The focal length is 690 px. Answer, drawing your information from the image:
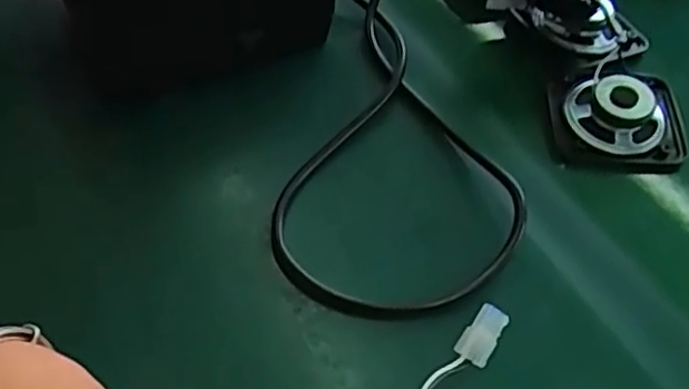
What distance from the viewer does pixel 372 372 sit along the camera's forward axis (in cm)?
29.3

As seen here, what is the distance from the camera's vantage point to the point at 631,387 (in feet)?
1.037

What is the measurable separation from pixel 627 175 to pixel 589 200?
0.030 m

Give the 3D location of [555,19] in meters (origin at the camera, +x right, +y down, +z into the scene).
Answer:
(0.134, -0.111, 0.446)

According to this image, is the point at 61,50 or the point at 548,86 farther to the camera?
the point at 548,86

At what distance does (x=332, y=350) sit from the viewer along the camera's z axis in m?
0.302

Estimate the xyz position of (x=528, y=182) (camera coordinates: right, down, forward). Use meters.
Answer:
(0.096, -0.007, 0.369)

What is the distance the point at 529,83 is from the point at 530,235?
0.482 ft

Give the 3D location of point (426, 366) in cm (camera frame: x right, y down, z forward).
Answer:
(3.4, 7.1, 29.0)

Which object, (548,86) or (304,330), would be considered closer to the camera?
(304,330)

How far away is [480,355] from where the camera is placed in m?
0.292

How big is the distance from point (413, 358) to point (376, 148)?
127 millimetres

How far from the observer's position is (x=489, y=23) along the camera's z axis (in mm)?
483

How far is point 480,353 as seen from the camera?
0.292m

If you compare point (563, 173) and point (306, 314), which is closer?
point (306, 314)

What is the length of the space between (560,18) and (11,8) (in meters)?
0.339

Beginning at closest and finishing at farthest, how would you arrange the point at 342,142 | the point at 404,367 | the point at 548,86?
the point at 404,367
the point at 342,142
the point at 548,86

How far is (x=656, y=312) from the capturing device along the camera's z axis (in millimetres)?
340

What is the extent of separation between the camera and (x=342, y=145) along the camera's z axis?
1.232 ft

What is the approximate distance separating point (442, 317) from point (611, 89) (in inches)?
7.10

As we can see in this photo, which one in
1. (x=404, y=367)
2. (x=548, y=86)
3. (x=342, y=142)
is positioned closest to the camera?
(x=404, y=367)

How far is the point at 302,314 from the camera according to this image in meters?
0.312

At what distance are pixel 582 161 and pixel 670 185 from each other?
4.7cm
